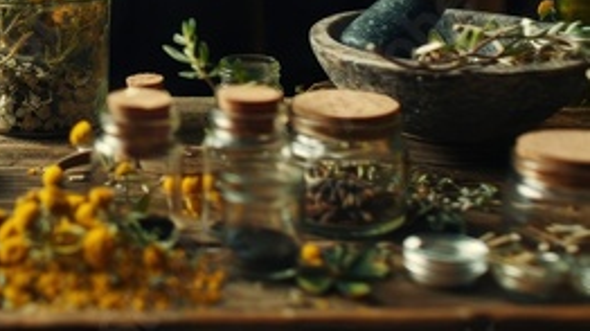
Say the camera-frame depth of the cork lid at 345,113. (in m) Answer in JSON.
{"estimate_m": 1.31}
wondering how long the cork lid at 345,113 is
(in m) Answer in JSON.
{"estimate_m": 0.06}
